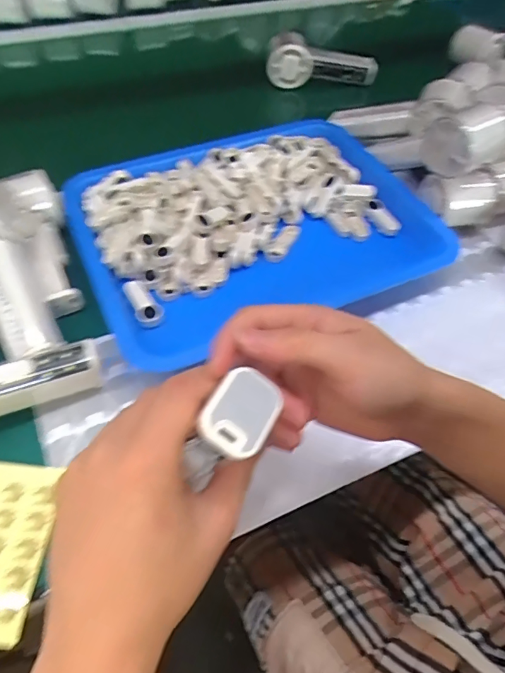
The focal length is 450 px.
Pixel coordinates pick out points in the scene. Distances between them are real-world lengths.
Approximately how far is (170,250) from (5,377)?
0.565 feet

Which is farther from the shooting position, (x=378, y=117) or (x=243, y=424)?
(x=378, y=117)

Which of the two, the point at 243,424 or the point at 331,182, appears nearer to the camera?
the point at 243,424

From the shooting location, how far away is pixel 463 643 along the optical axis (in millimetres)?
397

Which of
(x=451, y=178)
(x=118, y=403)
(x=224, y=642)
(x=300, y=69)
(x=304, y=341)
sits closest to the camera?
(x=304, y=341)

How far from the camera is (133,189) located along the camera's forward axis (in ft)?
1.502

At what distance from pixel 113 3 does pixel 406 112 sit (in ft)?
1.922

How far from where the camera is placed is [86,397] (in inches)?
14.13

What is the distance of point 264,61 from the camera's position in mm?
644

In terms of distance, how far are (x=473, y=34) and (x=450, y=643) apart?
0.809m

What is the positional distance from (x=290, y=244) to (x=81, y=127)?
0.567 meters

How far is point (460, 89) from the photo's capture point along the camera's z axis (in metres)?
0.531

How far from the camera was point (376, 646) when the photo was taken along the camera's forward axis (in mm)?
426

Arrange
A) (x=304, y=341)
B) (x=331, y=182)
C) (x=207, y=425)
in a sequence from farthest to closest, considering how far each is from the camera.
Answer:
(x=331, y=182), (x=304, y=341), (x=207, y=425)

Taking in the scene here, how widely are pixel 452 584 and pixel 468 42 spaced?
76.1 centimetres

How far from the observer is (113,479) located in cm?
18.7

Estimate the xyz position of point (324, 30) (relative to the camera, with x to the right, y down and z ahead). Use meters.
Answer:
(0.161, -0.689, 1.019)

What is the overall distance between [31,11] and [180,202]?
1.863 ft

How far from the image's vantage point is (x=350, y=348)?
0.750ft

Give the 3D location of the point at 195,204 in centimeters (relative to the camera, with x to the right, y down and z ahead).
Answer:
(-5.6, -13.0, 44.6)

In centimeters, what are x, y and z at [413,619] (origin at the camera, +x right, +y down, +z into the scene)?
(15.3, 26.9, 43.0)

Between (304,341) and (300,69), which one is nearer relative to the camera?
(304,341)

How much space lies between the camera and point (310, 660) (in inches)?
16.58
